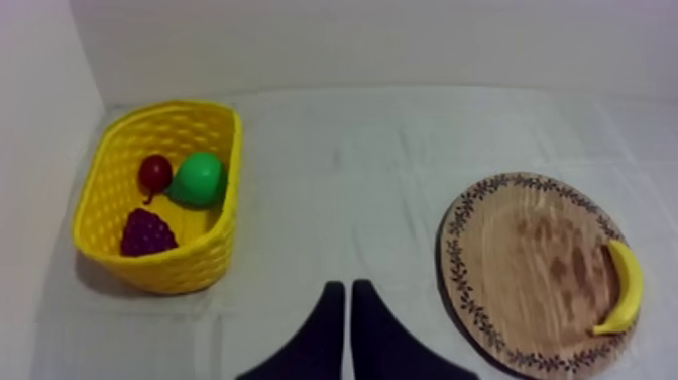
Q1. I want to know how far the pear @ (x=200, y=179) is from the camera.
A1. 43.9 centimetres

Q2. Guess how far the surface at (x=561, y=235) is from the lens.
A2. 46.8 centimetres

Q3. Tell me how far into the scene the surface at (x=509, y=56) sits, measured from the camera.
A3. 62.1 centimetres

